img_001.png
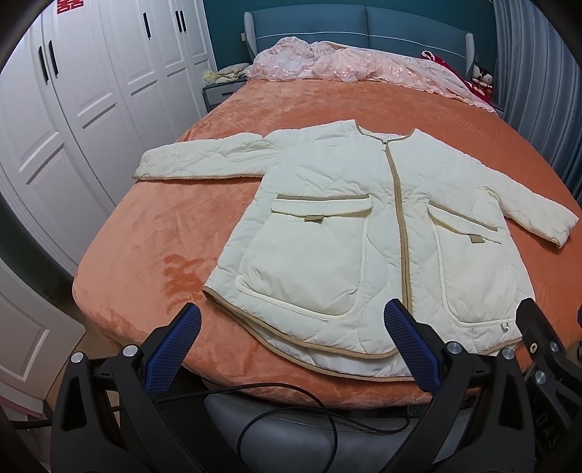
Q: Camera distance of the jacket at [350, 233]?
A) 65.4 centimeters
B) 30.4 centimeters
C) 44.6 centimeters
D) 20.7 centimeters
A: B
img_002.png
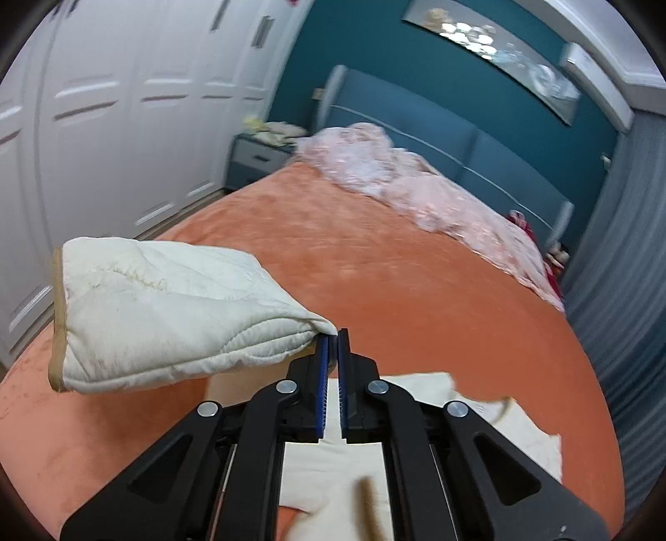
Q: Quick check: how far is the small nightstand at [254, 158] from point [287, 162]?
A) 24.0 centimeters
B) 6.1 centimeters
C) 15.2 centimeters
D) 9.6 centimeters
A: A
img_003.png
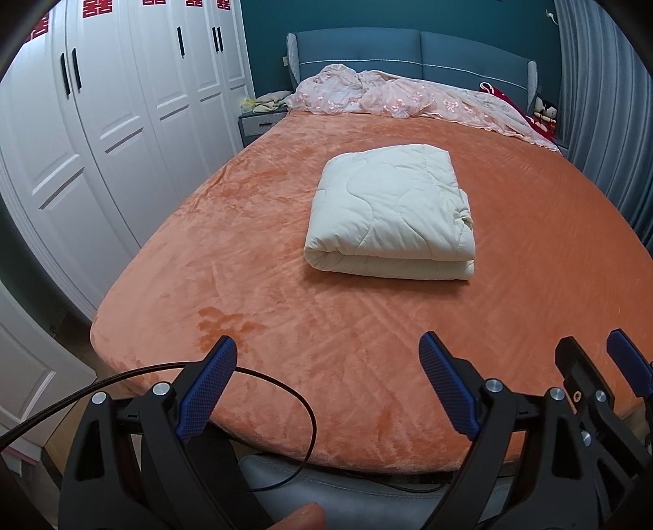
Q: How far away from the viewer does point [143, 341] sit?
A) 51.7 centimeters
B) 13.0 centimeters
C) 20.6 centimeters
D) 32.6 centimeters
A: D
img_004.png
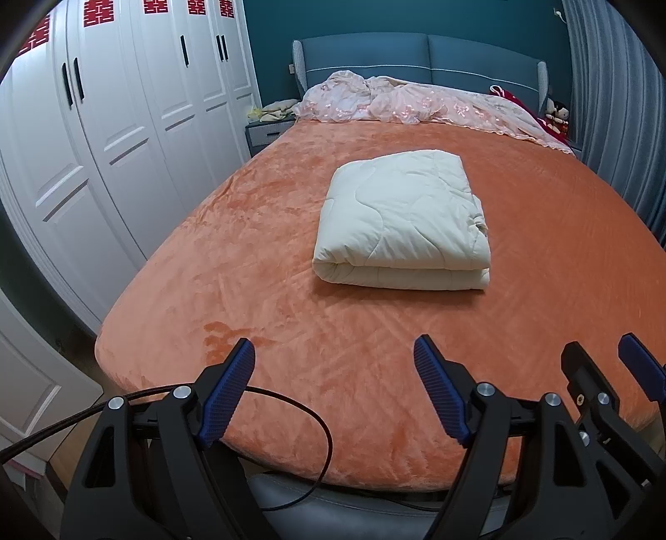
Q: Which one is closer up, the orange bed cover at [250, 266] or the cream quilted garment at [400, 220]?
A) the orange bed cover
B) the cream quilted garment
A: B
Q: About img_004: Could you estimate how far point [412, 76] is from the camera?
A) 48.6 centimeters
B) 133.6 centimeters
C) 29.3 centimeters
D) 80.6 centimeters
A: B
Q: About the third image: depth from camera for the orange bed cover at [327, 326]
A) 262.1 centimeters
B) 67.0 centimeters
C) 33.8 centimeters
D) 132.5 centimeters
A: C
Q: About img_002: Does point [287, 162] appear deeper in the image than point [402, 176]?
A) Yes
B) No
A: A
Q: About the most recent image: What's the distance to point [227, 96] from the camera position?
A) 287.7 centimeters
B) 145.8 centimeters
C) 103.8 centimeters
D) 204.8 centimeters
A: B
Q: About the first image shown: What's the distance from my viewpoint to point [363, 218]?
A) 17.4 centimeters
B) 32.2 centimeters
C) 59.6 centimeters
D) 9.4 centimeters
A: B
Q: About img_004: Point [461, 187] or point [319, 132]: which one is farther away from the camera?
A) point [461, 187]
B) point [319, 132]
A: B
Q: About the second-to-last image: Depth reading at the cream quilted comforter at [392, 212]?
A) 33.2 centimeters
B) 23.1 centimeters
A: A
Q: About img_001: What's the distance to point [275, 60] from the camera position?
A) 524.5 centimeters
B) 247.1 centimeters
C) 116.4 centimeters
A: C
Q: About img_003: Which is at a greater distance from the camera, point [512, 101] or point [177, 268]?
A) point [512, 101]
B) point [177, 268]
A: A
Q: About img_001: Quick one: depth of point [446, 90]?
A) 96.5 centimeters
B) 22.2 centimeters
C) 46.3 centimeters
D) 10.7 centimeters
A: A
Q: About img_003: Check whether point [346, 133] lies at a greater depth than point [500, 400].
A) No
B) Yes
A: B
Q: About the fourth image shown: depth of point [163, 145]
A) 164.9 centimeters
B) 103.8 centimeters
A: B
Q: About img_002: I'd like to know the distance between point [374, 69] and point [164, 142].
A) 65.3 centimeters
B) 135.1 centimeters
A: B
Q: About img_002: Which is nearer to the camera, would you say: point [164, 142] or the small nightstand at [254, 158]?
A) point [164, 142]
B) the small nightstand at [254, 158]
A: A
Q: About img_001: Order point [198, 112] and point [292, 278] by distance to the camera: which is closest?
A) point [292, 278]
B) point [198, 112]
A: A
